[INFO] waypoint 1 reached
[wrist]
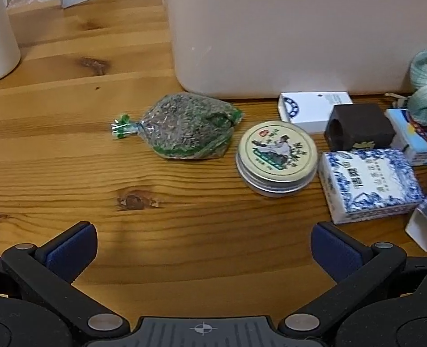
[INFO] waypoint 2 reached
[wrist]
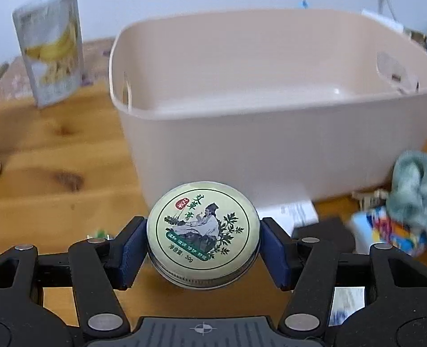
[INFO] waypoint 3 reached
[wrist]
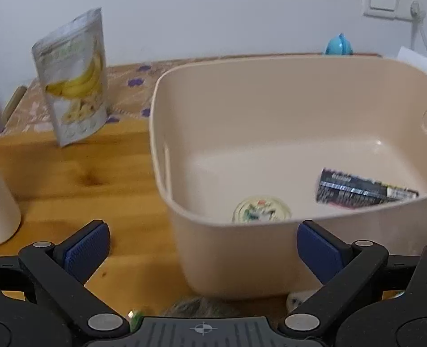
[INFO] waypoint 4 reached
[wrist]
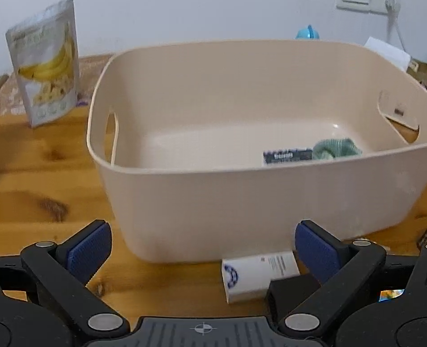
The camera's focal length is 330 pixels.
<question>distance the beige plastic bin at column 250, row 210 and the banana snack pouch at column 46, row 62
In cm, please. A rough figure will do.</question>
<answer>roughly 34 centimetres</answer>
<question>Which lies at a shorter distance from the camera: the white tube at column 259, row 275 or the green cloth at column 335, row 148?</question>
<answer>the white tube</answer>
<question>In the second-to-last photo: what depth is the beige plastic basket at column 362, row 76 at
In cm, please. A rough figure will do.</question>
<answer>roughly 34 centimetres</answer>
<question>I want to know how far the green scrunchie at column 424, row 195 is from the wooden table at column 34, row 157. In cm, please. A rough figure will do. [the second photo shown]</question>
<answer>roughly 40 centimetres</answer>
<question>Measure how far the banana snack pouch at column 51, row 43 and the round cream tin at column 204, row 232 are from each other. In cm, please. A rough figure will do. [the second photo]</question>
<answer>roughly 38 centimetres</answer>
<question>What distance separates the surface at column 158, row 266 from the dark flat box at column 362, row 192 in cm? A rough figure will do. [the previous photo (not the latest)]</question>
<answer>roughly 20 centimetres</answer>
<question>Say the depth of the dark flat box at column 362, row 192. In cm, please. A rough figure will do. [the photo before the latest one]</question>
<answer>roughly 31 centimetres</answer>
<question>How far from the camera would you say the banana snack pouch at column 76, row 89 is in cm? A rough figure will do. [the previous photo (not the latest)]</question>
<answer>roughly 38 centimetres</answer>
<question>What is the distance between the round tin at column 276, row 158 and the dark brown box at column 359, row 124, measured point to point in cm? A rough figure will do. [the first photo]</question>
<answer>roughly 6 centimetres</answer>
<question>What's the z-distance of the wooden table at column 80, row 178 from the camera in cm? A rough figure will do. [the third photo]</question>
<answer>roughly 36 centimetres</answer>
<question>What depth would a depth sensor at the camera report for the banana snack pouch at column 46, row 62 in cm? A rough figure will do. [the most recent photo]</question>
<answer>roughly 38 centimetres</answer>
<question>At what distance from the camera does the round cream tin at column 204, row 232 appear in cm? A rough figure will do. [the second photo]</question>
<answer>roughly 13 centimetres</answer>
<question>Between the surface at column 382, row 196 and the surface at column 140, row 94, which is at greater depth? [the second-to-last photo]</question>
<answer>the surface at column 140, row 94</answer>
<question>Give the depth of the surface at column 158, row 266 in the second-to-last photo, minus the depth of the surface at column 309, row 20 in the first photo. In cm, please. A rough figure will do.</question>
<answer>9 centimetres</answer>
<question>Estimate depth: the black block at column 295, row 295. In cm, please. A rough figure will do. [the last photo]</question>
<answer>roughly 22 centimetres</answer>
